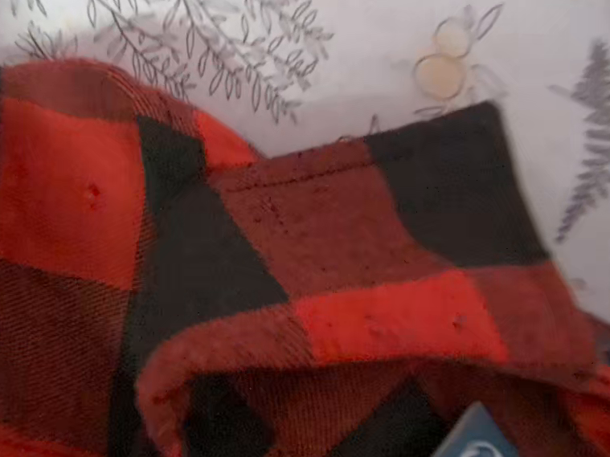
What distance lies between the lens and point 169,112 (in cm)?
12.5

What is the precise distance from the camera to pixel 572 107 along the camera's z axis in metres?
0.16

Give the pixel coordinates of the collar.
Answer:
(374,258)

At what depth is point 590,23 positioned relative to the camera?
0.508 ft

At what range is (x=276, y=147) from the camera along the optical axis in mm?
141

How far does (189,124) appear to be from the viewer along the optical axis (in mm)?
127

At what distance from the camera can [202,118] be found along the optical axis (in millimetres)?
130
